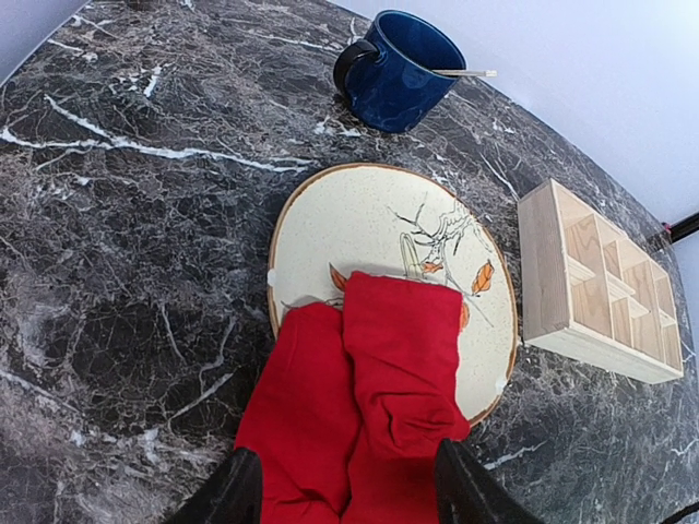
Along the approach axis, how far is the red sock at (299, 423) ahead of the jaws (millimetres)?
It's 80 millimetres.
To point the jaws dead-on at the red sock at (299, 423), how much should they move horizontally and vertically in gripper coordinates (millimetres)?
Go 25 millimetres to the left and 75 millimetres down.
